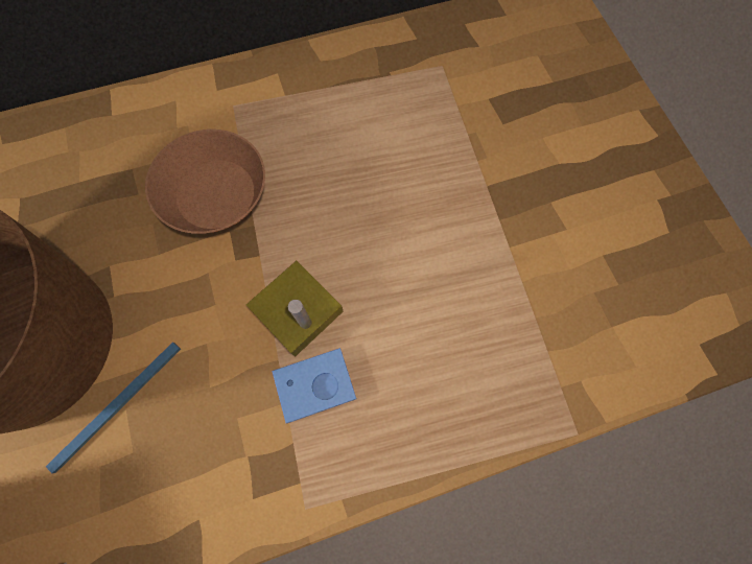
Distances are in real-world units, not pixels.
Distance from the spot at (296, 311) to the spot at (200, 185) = 22.5 centimeters
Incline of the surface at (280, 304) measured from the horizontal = 0 degrees
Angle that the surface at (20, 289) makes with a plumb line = 90 degrees
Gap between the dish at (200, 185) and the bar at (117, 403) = 10.9 centimeters
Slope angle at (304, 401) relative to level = 0 degrees
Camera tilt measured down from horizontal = 72 degrees
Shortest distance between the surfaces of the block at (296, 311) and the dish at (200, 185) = 6.9 centimeters
